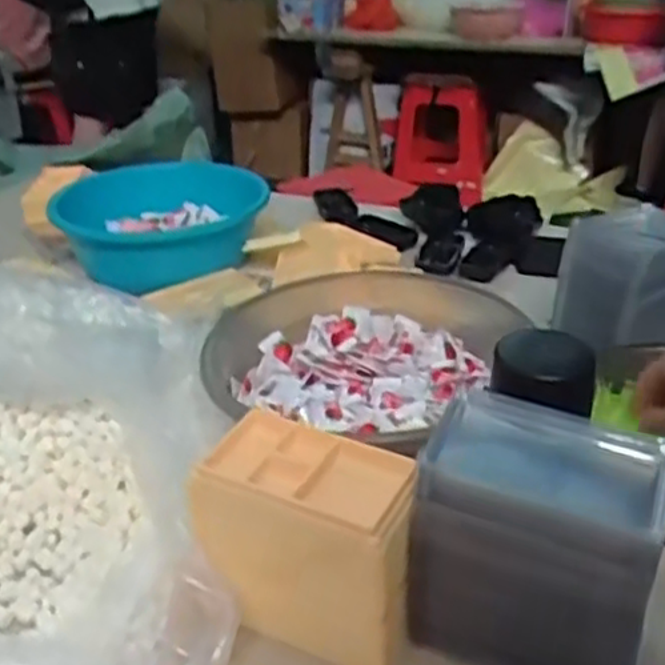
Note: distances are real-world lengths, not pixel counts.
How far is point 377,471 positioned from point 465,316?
367 millimetres

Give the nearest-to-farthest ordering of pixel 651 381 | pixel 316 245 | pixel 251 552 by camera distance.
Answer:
pixel 251 552 < pixel 651 381 < pixel 316 245

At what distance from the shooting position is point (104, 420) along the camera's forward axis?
27.27 inches

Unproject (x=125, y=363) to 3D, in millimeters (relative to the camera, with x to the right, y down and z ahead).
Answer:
(-163, 24, 658)

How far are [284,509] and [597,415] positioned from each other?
12.73 inches

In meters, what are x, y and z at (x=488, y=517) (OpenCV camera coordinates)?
(0.093, 0.110, 0.491)

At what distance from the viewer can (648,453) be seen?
0.507 m

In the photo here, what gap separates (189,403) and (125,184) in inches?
24.93

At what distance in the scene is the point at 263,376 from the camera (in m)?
0.777

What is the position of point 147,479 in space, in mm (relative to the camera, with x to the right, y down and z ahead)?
(-141, 112, 636)

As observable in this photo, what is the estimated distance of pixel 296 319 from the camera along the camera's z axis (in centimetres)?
92.3

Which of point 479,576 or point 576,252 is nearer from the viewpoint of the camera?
point 479,576

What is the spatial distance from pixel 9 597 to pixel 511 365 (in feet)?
1.321

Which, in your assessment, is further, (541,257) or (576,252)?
(541,257)

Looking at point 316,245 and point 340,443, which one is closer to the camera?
point 340,443

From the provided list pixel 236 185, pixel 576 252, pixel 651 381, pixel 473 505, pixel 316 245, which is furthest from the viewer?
pixel 236 185

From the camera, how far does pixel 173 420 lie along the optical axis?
2.232ft

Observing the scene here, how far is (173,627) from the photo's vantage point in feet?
1.700

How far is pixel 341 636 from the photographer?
1.753 ft

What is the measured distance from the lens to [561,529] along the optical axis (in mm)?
477

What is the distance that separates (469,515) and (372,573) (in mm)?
69

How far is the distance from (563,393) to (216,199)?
32.47 inches

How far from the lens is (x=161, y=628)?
51.8 cm
